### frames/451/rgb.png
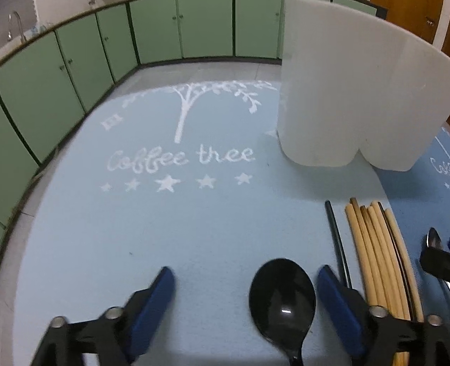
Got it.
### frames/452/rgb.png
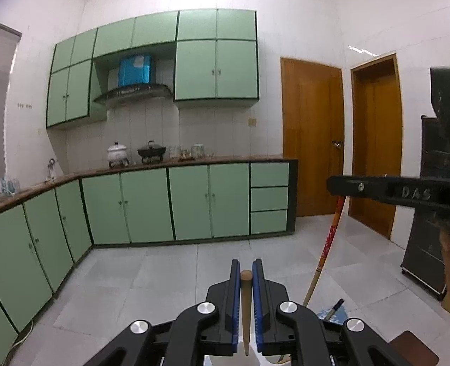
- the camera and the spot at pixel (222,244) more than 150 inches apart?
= No
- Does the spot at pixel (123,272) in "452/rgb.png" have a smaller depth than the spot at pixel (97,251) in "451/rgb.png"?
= No
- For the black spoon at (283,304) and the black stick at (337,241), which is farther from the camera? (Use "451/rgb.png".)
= black stick
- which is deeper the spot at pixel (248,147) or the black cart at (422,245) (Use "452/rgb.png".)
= spot at pixel (248,147)
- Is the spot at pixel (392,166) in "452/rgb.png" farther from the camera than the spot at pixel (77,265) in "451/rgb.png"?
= Yes
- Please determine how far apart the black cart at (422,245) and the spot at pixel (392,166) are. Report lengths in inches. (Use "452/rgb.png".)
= 45.4
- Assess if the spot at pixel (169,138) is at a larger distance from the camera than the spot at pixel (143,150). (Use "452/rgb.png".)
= Yes
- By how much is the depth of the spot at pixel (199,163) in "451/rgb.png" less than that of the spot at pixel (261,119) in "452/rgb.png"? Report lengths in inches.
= 88.5
